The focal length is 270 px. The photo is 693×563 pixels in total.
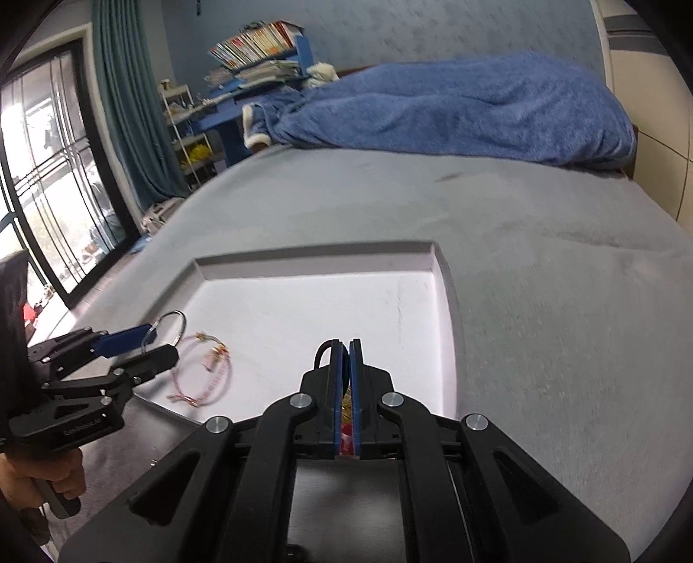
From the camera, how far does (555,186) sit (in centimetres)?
40.1

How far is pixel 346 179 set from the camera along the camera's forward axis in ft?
1.74

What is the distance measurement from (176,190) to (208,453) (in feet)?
7.19

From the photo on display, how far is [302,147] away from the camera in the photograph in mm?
854

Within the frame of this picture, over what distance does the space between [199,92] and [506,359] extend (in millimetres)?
2409

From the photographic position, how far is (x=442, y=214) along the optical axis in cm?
35.5

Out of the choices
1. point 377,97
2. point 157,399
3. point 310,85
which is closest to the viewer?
point 157,399

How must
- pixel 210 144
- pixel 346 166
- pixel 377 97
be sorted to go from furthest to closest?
pixel 210 144 → pixel 377 97 → pixel 346 166

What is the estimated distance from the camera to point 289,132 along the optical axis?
82.4cm

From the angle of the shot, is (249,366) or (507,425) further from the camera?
(249,366)

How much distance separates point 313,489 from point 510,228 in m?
0.36

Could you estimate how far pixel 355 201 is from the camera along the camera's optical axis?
1.407 feet

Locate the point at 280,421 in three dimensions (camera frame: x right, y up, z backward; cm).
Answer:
(-1.8, -3.9, -6.8)

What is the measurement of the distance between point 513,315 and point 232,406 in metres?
0.24

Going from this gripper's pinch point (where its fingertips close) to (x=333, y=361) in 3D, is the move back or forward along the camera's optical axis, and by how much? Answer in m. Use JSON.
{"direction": "back", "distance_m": 0.027}

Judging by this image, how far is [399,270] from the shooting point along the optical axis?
0.847 ft

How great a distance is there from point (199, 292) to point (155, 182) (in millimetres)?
1844

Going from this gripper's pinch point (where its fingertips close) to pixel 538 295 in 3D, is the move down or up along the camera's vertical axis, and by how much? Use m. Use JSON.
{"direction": "up", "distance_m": 0.025}

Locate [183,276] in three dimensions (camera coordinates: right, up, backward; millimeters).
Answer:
(-197, 8, -287)

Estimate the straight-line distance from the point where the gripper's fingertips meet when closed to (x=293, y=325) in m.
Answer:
0.12

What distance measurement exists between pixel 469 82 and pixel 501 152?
1.038 feet

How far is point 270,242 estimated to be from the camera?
1.217 ft

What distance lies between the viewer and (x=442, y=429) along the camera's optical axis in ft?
0.23

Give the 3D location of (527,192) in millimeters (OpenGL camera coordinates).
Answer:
(338, 167, -382)

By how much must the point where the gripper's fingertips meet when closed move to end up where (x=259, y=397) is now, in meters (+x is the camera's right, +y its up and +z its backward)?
(-0.064, -0.050, -0.052)

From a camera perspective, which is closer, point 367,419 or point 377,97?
point 367,419

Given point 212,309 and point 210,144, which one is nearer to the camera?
point 212,309
